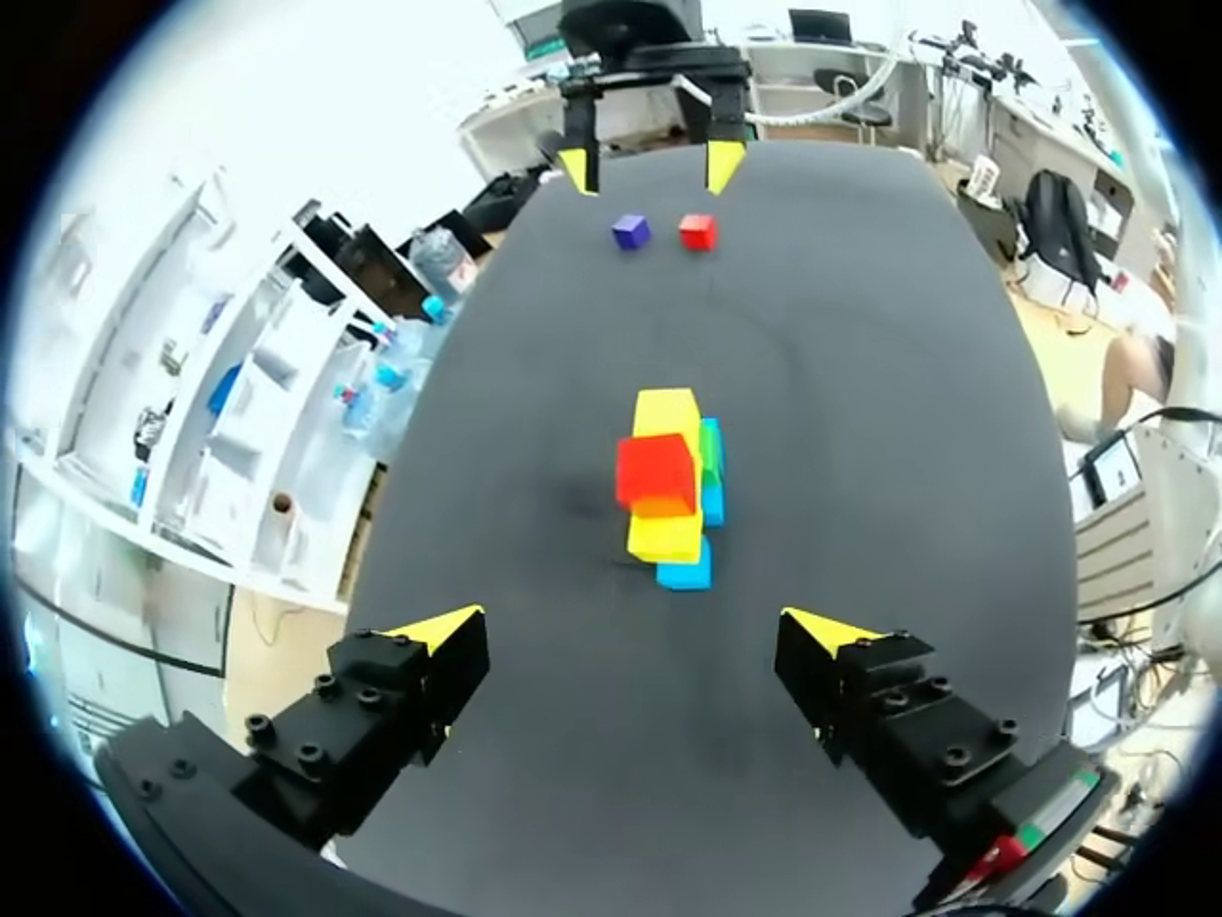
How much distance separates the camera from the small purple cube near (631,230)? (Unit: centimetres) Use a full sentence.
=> The range from the camera to the small purple cube near (631,230) is 40.2 cm.
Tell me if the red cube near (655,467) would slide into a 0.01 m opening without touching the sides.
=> Nope.
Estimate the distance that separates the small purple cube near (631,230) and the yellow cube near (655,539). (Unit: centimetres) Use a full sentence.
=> The small purple cube near (631,230) and the yellow cube near (655,539) are 37.1 cm apart.
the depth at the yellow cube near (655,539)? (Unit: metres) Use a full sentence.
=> In camera coordinates, the yellow cube near (655,539) has a depth of 0.192 m.
